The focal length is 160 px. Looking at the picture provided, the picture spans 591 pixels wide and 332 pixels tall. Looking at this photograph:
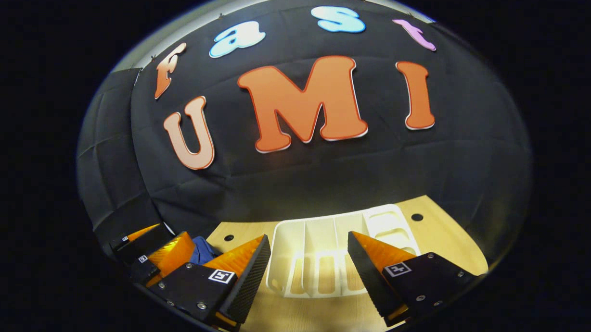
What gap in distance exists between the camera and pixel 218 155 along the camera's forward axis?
18.57 inches

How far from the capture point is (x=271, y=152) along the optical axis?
442mm

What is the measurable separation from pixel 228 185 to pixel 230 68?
464 millimetres

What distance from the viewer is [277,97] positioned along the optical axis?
1.213 feet

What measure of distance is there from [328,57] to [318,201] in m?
0.511

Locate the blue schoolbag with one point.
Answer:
(201, 248)

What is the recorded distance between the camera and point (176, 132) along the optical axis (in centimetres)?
45.3

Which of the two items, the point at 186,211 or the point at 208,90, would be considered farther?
the point at 186,211

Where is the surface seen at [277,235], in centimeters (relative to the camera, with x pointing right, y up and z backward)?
(-4.8, -21.0, -37.1)

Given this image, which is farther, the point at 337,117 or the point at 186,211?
the point at 186,211

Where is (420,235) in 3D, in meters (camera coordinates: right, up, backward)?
(0.425, -0.268, -0.343)

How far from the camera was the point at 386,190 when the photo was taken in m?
0.457

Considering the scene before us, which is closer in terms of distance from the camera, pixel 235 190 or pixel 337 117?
pixel 337 117

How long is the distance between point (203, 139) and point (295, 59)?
40.3 centimetres

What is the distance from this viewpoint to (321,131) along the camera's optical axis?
1.301 feet

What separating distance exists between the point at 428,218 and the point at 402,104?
18.95 inches

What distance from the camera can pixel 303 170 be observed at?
461 mm

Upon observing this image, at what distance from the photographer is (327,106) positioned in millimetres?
366
